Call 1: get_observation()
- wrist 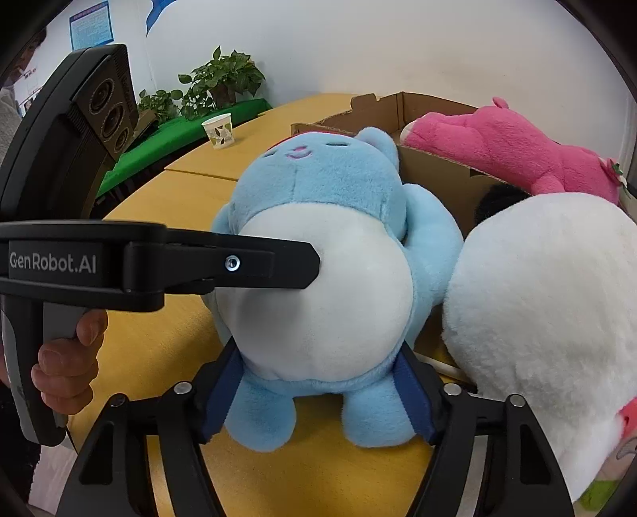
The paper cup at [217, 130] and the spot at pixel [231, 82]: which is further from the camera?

the spot at pixel [231, 82]

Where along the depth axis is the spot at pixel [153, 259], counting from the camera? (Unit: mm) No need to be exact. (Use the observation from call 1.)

53 mm

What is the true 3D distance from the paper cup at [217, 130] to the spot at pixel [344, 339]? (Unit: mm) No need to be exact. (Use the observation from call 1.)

529 mm

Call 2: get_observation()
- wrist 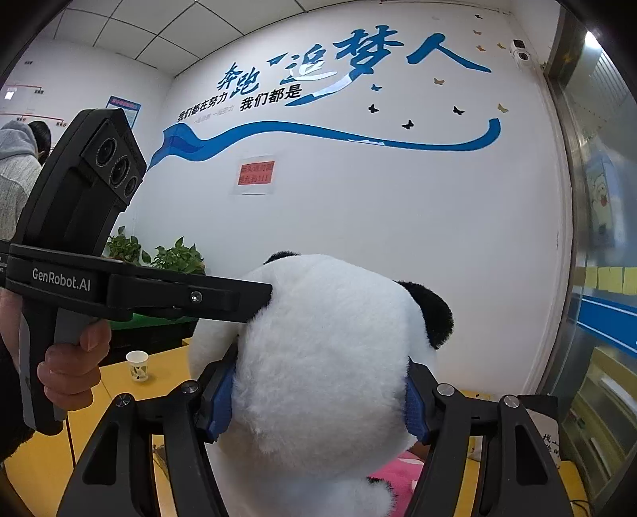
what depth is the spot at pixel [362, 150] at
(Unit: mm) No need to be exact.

901 mm

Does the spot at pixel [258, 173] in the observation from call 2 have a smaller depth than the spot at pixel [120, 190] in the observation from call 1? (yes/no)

no

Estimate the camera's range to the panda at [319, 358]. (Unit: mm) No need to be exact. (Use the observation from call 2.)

90 mm

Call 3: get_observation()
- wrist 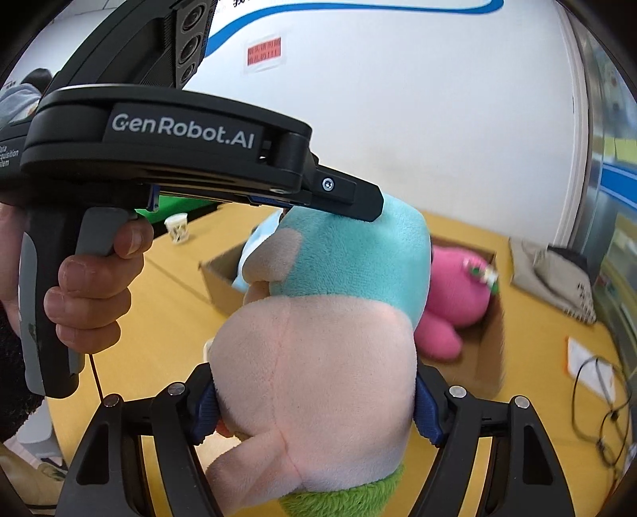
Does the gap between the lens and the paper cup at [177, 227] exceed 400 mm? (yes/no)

yes

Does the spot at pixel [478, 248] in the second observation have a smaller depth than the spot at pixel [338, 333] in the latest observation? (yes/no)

no

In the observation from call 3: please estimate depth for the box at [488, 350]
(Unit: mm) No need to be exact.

271 mm

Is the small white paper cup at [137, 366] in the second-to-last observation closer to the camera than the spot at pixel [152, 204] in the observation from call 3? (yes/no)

no

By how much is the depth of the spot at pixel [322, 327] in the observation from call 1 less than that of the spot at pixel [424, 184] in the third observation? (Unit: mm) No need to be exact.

751 mm

